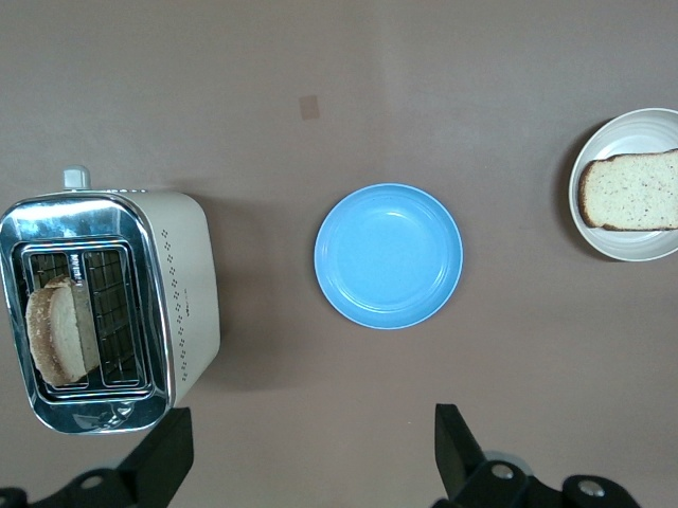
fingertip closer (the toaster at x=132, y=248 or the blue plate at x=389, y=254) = the toaster
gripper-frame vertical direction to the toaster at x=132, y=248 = up
